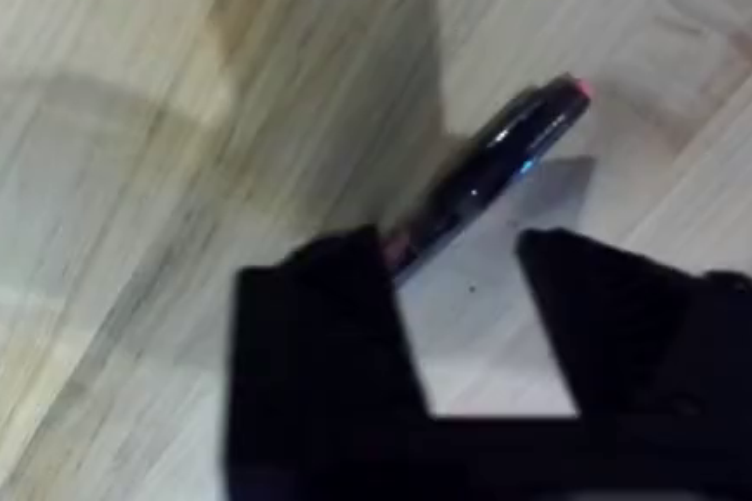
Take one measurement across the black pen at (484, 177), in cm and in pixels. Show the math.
True span ~ 1.7 cm
Edges: (463, 156), (502, 195)
Span in the image = sqrt((502 - 463)**2 + (195 - 156)**2) = 55 px
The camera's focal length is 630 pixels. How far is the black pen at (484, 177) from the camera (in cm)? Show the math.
Depth = focal length * true span / span in the image = 630 * 1.7 / 55 = 19.5 cm
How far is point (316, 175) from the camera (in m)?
0.193
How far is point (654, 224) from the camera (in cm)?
22.5
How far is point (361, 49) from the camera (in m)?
0.177
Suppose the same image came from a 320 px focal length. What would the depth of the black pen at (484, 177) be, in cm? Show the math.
Depth = focal length * true span / span in the image = 320 * 1.7 / 55 = 9.9 cm
